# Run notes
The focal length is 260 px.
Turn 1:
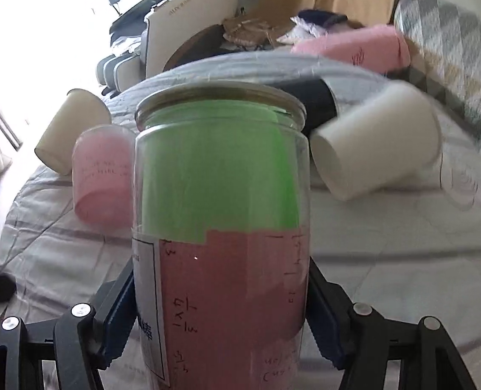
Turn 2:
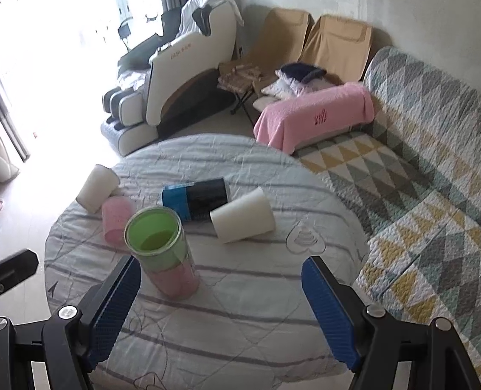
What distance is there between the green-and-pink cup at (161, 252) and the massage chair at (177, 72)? 175.2 centimetres
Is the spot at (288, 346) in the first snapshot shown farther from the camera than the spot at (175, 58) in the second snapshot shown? no
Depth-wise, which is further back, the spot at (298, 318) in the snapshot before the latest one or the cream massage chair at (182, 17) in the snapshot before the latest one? the cream massage chair at (182, 17) in the snapshot before the latest one
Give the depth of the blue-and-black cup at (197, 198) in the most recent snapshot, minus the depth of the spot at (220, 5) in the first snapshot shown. -111.2 centimetres
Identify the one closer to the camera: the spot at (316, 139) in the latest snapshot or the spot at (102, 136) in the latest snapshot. the spot at (316, 139) in the latest snapshot
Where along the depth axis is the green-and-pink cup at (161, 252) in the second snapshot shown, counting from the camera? 26.1 centimetres
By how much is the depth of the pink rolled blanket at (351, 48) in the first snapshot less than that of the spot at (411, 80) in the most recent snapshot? 18.0 centimetres
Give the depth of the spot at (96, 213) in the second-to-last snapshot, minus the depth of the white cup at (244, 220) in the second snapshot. -20.5 centimetres
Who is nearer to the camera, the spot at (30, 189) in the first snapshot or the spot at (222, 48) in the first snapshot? the spot at (30, 189) in the first snapshot
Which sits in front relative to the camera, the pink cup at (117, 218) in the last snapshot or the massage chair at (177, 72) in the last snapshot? the pink cup
